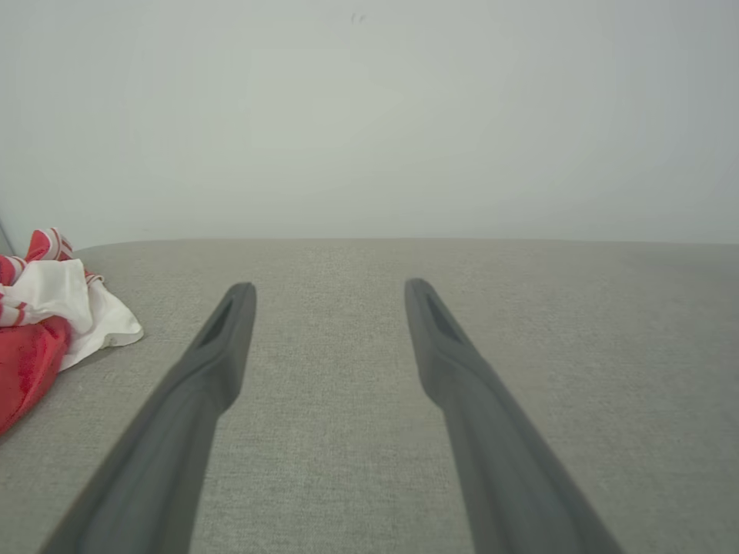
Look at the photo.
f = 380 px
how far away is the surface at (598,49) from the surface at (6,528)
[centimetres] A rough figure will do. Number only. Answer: 77
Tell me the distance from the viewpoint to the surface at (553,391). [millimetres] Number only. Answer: 260
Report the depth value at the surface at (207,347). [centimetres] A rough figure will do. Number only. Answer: 8
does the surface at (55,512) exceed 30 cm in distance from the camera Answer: No.
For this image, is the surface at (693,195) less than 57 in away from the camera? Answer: Yes.
